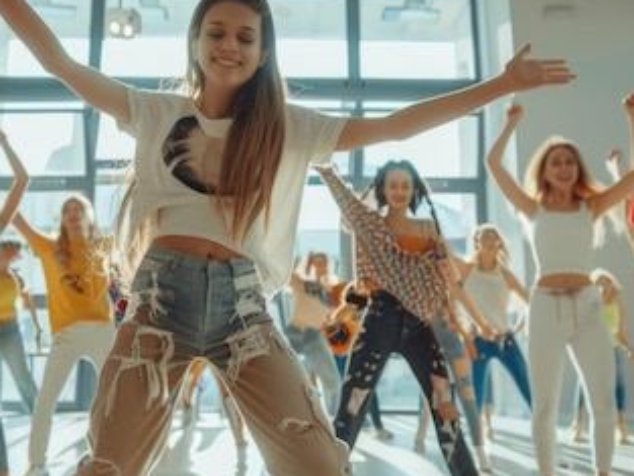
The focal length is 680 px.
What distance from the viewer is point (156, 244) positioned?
1417 millimetres

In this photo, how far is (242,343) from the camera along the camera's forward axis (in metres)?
1.37

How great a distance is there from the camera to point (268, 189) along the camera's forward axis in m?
1.44

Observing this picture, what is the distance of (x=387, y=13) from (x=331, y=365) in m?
5.58

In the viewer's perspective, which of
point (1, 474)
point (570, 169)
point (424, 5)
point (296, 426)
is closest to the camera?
point (296, 426)

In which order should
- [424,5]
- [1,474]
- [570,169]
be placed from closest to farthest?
[1,474] < [570,169] < [424,5]

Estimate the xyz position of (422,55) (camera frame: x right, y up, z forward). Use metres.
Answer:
(1.27, 2.25, 8.73)

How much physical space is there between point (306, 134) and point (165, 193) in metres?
0.35

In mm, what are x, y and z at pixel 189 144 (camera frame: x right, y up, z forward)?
(-280, 201, 1459)

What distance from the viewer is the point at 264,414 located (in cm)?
135

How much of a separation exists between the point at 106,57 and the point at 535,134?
5.07 metres

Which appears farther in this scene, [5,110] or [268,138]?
[5,110]

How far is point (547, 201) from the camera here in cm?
298

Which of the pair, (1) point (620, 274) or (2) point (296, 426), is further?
(1) point (620, 274)

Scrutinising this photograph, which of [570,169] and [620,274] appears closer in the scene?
[570,169]

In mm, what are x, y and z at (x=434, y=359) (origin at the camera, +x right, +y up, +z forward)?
(388, -413, 2334)

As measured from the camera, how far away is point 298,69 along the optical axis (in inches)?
331

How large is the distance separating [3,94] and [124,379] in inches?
303

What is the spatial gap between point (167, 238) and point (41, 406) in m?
1.96

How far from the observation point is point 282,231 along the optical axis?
1568 millimetres

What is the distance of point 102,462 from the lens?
49.8 inches

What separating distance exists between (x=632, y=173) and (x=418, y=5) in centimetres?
647

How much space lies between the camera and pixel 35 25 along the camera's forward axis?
1412 mm
